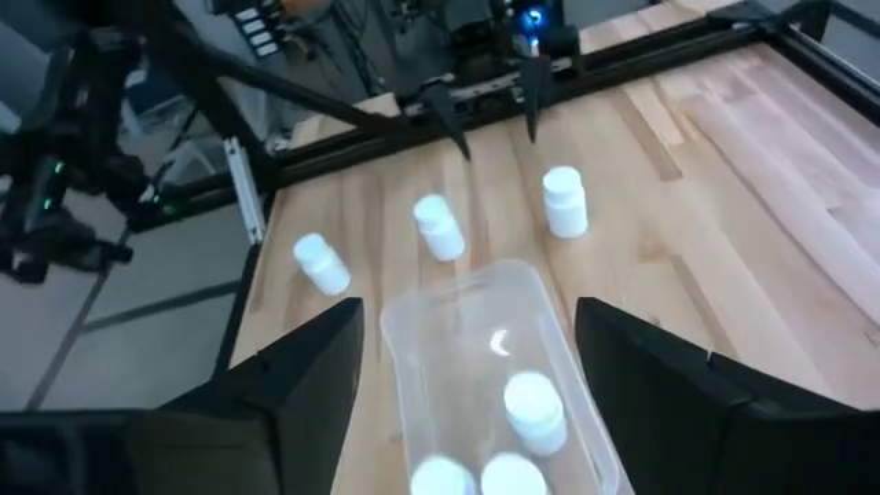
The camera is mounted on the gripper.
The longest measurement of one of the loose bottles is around 7.7 centimetres.
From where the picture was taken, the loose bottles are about 43.4 centimetres away.
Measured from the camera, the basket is 45.4 centimetres away.
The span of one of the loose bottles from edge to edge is 4.0 centimetres.
